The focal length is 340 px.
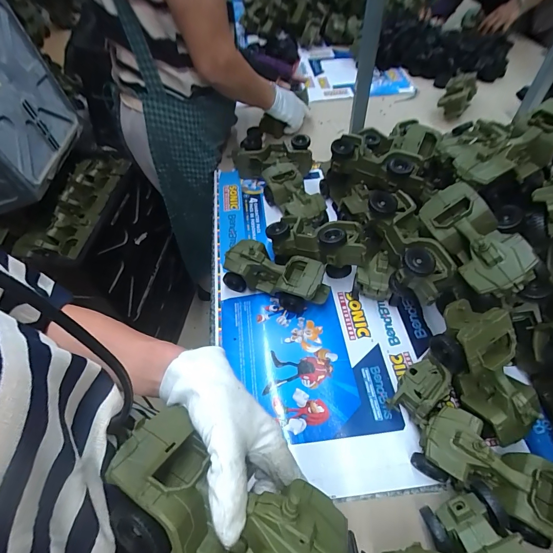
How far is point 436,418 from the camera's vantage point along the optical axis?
1.386 ft

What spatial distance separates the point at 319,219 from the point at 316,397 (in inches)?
13.13

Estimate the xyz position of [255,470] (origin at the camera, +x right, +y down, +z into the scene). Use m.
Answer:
(-0.019, 0.169, 0.292)

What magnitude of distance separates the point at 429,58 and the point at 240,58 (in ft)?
2.656

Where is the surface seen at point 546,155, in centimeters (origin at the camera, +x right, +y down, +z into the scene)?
(38.3, -17.2, 47.7)

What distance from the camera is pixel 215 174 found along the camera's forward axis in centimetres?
81.7

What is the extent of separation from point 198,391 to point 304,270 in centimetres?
33.4

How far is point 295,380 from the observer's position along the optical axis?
0.520 meters

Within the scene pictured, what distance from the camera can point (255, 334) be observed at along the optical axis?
57.6 centimetres

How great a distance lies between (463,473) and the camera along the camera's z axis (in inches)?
15.20

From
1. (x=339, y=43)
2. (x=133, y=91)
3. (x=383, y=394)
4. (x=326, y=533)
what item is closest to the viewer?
(x=326, y=533)

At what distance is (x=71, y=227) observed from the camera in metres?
0.825

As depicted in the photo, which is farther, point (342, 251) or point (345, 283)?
point (345, 283)

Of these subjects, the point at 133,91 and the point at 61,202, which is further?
the point at 61,202

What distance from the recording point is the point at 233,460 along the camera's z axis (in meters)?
0.234

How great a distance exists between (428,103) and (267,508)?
1135 millimetres

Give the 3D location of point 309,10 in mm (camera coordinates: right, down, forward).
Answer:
(121, -973, 1226)

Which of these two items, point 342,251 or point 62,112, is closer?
point 342,251

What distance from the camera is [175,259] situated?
4.068 feet

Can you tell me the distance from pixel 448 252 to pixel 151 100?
24.55 inches

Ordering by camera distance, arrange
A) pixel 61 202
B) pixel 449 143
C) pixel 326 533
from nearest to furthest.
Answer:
pixel 326 533
pixel 449 143
pixel 61 202

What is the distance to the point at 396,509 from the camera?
1.381 ft

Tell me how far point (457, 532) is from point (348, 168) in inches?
22.65
